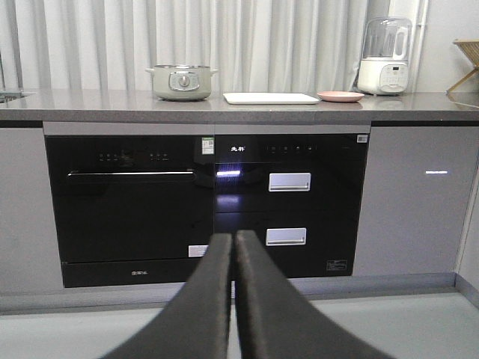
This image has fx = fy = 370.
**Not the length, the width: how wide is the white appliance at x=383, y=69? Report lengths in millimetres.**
Roughly 226 millimetres.

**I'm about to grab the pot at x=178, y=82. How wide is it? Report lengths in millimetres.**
Roughly 136 millimetres.

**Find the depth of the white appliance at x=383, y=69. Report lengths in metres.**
Roughly 1.770 metres.

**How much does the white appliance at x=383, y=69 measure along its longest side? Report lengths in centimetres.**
Roughly 36.5 centimetres.

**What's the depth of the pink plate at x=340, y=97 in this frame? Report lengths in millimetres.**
Roughly 1647 millimetres.

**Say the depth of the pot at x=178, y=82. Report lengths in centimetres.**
Roughly 144.7 centimetres.

